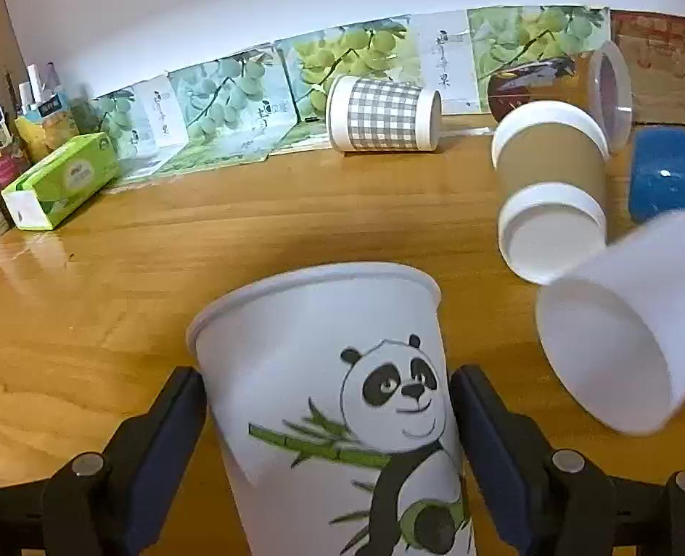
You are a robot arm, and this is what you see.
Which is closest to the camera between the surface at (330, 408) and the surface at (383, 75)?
the surface at (330, 408)
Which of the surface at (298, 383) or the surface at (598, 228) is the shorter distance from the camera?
the surface at (298, 383)
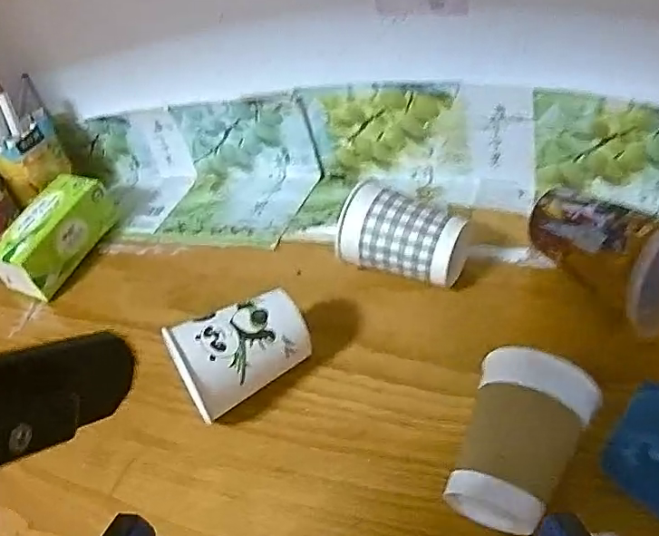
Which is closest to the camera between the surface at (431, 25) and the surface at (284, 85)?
the surface at (431, 25)
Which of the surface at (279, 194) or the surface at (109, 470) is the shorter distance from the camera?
the surface at (109, 470)
